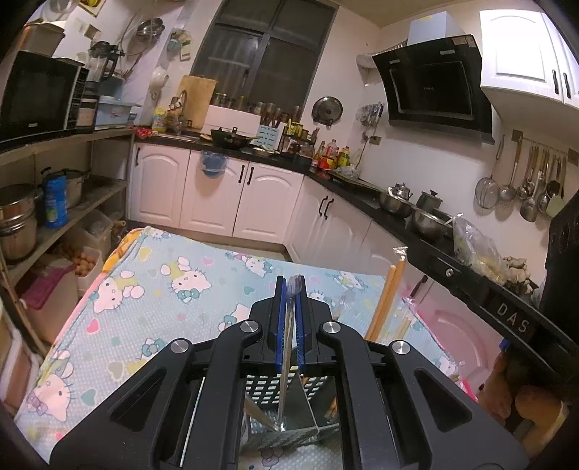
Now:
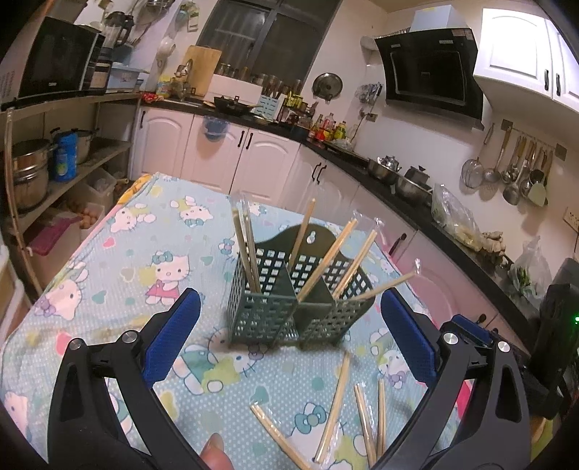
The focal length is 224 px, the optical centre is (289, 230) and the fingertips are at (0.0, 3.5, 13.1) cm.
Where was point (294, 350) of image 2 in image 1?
[312, 449]
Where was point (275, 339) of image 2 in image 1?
[291, 445]
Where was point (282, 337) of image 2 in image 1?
[299, 443]
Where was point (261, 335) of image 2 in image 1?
[274, 444]
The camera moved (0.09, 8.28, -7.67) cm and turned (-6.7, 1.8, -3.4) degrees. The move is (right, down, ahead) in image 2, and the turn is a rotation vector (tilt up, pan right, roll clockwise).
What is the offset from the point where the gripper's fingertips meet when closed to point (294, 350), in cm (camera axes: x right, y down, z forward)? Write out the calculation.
In image 1: (312, 449)
Lens distortion: too large to triangulate
Depth ≈ 28.3 cm
Right of the camera ≈ 0.7 cm
Down from the camera ≈ 16.9 cm
Offset = (right, down, depth) - fingertips = (0.7, 16.9, 28.3) - (0.0, 3.5, 13.1) = (0.7, 13.4, 15.2) cm
Between the fingers? no
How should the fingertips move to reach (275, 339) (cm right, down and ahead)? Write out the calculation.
In image 1: (291, 445)
Lens distortion: too large to triangulate
Depth ≈ 27.0 cm
Right of the camera ≈ -1.8 cm
Down from the camera ≈ 14.4 cm
Offset = (right, down, depth) - fingertips = (-1.8, 14.4, 27.0) - (0.0, 3.5, 13.1) = (-1.8, 10.9, 13.9) cm
Between the fingers? no
